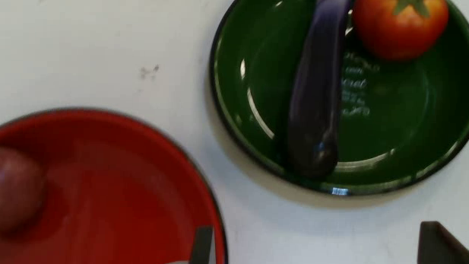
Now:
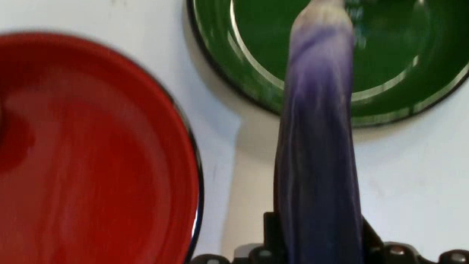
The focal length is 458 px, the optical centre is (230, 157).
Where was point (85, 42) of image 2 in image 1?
[119, 121]
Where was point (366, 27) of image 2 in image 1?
[370, 96]
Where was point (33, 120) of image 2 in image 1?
[70, 189]
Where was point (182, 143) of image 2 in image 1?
[206, 210]
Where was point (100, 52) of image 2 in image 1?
[133, 129]
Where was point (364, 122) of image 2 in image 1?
[371, 189]
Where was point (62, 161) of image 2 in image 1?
[97, 226]
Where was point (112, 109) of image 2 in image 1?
[142, 177]
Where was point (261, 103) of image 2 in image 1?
[277, 172]
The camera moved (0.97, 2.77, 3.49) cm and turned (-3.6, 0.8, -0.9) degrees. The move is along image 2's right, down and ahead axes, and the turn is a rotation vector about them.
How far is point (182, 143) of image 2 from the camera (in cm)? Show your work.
Same point in image 1: (206, 210)
Lens distortion: small
Without the rotation = (206, 210) rotated by (3.6, -0.8, 0.9) degrees = (199, 181)
Parallax in y = 181 − 143 = 38 px
Pixels from centre = 181 − 157 = 24 px
Depth = (focal length × move down − pixels from centre × move ahead) / parallax = (458 × 2.77 − 24 × 3.49) / 38 = (1268.66 − 83.76) / 38 = 1184.9 / 38 = 31.2 cm
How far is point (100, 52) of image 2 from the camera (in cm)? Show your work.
Same point in image 1: (133, 129)
Lens distortion: small
Without the rotation = (133, 129) rotated by (3.6, -0.8, 0.9) degrees = (126, 98)
Parallax in y = 98 − 52 = 46 px
Pixels from centre = 98 − 157 = -59 px
Depth = (focal length × move down − pixels from centre × move ahead) / parallax = (458 × 2.77 − (-59) × 3.49) / 46 = (1268.66 − (-205.91)) / 46 = 1474.57 / 46 = 32.1 cm
